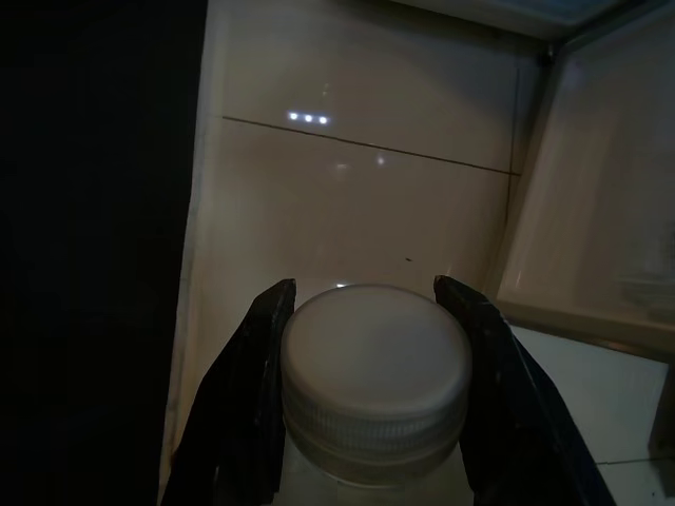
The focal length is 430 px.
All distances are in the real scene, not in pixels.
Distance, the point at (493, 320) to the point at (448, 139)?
76.1 centimeters
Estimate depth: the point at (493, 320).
7.8 centimeters
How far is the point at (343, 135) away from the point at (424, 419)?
70.4 centimeters
